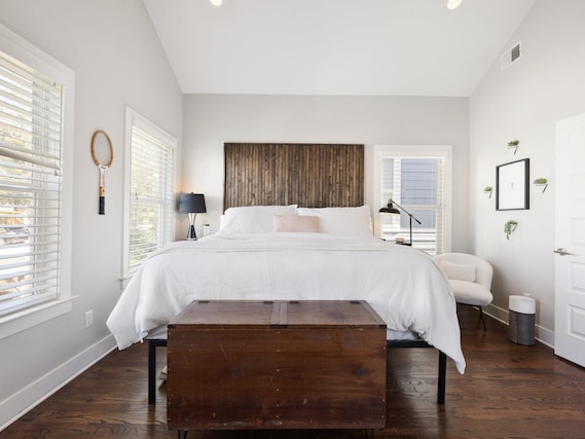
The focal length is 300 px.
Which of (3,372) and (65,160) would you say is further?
(65,160)

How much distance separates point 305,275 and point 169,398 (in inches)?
36.4

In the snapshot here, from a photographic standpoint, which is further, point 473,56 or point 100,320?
point 473,56

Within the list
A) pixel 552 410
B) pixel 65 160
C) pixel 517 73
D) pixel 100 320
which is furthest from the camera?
pixel 517 73

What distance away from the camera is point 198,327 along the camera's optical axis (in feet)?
4.62

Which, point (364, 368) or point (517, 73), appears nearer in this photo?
point (364, 368)

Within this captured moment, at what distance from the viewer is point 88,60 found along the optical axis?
7.55ft

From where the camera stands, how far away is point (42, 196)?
6.35 feet

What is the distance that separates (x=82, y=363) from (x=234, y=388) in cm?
151

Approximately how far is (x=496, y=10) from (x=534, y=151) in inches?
59.3

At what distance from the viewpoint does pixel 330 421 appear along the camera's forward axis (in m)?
1.40

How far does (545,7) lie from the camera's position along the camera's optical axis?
282cm

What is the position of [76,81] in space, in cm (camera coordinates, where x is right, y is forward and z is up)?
(-155, 218, 99)

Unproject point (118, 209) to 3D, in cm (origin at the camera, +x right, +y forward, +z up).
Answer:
(-155, 272, 9)

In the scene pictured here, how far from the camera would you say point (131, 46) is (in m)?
2.87

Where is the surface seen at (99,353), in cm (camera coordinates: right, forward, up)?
(-151, 238, -105)

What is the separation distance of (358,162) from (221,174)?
1.88 metres

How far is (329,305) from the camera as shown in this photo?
5.59ft

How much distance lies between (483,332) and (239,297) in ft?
8.43

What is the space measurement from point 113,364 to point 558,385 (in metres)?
3.17

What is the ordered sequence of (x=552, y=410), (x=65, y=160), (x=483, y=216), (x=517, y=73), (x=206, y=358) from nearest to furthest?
(x=206, y=358), (x=552, y=410), (x=65, y=160), (x=517, y=73), (x=483, y=216)

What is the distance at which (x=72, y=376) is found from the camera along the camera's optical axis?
2.09 m

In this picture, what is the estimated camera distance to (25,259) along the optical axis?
1.85 metres
